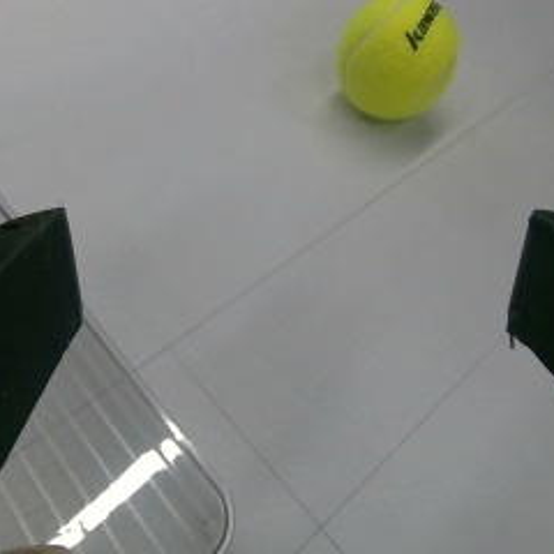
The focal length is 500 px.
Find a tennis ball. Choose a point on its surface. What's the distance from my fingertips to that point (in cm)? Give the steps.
Where the fingertips would meet: pixel (285, 255), depth ≈ 10.8 cm
Tennis ball: pixel (400, 38), depth ≈ 25.2 cm
Ahead = object depth - fingertip depth = 25.2 - 10.8 = 14.4 cm
Right of the fingertips ≈ 6.5 cm
Down from the fingertips ≈ -11.6 cm
Total distance = √(ahead² + right² + down²) = √(14.4² + 6.5² + (-11.6)²) = 19.6 cm
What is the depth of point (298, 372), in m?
0.21
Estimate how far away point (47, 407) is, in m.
0.19
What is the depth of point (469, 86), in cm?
32.8
